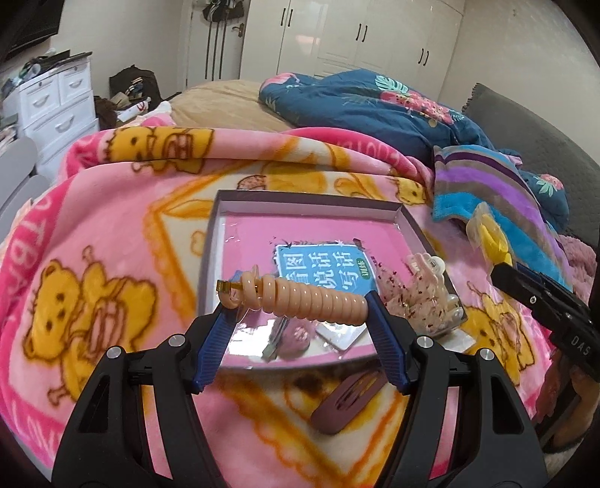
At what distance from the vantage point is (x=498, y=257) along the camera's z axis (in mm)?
118

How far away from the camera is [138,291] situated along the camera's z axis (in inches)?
8.27

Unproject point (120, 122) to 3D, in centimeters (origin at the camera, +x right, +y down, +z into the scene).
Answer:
(-113.0, -73.2, 98.2)

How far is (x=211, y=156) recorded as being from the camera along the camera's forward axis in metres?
0.38

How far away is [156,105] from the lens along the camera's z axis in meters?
1.43

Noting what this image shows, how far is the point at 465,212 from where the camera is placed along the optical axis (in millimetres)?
308

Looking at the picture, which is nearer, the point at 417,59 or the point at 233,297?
the point at 233,297

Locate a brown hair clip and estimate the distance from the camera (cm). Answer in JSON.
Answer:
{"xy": [349, 400], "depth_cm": 16.5}

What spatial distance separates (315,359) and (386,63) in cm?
289.1

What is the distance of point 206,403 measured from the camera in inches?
6.06

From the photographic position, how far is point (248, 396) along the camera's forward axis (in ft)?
0.55

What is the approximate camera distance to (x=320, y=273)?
28.0 centimetres

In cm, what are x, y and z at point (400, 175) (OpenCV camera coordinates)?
(24.6, -15.6, 51.0)

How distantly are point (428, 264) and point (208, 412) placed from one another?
1.024 feet

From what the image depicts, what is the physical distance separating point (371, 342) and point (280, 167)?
0.35 m

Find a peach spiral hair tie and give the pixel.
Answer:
(311, 298)

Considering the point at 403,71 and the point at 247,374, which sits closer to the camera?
the point at 247,374

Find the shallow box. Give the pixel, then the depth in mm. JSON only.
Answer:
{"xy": [308, 199], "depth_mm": 341}

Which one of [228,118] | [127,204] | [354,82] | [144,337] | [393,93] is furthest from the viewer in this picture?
[228,118]

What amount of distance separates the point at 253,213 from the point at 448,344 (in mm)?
327
